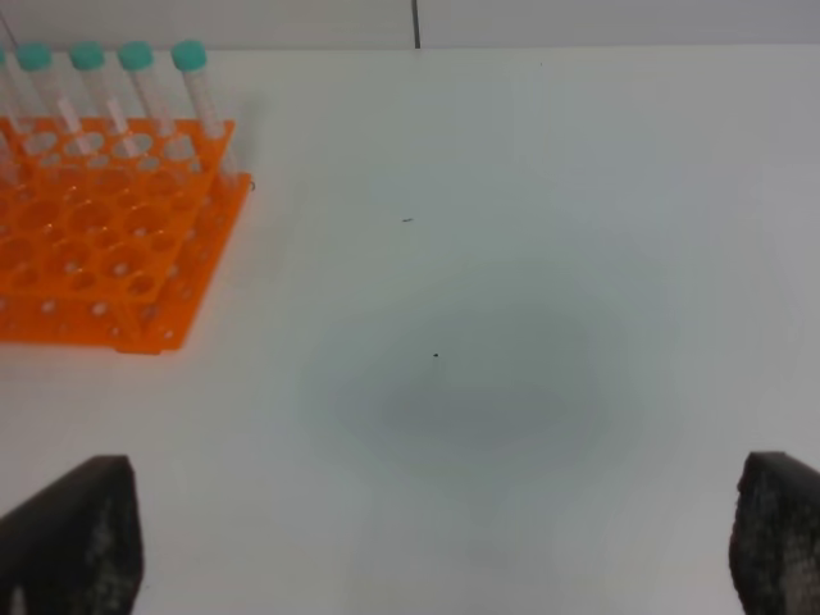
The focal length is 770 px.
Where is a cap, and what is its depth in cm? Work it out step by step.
Pixel: (188, 57)
Endpoints: (172, 55), (205, 55)
Apparent span = 205 − 172 = 33 px
Physical span ≈ 2.0 cm
Depth = focal length × physical span / apparent span = 770 × 2.0 / 33 = 46.7 cm
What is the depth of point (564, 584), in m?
0.37
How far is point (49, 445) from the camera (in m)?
0.44
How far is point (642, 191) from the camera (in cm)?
55.0
